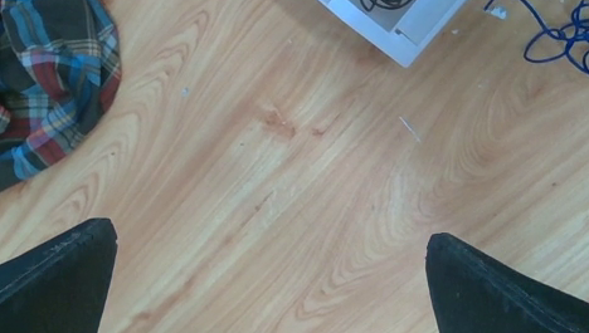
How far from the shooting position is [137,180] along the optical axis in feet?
1.483

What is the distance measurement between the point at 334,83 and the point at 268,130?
0.061m

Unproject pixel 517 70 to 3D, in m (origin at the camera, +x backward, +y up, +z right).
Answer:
(-0.360, 0.062, 0.145)

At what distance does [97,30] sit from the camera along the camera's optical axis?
1.402 feet

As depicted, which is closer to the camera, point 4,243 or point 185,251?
point 185,251

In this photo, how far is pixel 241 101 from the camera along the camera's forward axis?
416mm

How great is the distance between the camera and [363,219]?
40.3 cm

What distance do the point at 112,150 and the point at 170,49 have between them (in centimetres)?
10.1

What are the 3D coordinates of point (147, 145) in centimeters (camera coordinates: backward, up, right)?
(-44.4, 1.8, -12.2)

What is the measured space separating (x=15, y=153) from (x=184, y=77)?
0.519ft

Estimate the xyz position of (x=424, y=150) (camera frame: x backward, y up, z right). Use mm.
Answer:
(-383, 11, 90)

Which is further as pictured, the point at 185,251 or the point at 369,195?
the point at 185,251

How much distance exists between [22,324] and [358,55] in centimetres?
32.5

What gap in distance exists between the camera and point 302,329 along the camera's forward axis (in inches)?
16.91

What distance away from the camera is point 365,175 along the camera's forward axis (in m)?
0.398

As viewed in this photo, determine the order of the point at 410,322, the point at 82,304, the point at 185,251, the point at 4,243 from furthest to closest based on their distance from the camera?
the point at 4,243 → the point at 185,251 → the point at 410,322 → the point at 82,304

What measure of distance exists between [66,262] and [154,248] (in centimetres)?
35.3

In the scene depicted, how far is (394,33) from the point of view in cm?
33.1

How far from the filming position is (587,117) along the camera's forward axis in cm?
35.2

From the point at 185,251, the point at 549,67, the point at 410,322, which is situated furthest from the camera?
the point at 185,251

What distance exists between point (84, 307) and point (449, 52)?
308 millimetres

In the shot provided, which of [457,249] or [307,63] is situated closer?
[457,249]

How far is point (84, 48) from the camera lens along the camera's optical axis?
421 millimetres
